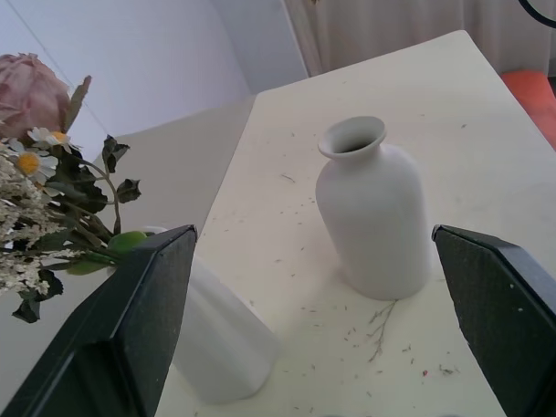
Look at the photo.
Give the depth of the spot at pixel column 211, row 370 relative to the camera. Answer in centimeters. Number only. 25.7
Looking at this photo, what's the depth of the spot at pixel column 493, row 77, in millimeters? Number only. 495
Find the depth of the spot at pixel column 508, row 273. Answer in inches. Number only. 2.8
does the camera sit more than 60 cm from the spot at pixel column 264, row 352 No
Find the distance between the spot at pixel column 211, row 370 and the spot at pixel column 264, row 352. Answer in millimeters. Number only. 45
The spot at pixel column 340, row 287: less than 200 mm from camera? No
